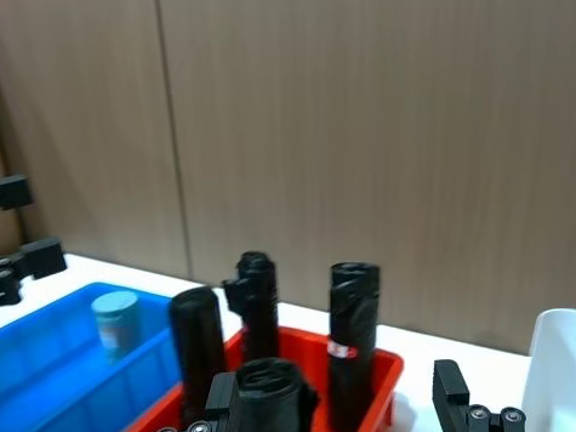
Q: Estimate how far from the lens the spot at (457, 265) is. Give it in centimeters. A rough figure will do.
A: 57
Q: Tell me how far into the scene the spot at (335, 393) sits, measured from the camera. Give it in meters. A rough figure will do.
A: 0.43
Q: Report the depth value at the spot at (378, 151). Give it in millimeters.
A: 571
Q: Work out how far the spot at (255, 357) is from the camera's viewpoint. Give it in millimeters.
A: 478
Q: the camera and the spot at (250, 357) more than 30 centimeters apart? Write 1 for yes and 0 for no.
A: 1
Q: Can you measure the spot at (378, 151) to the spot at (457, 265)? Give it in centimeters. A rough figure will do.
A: 17
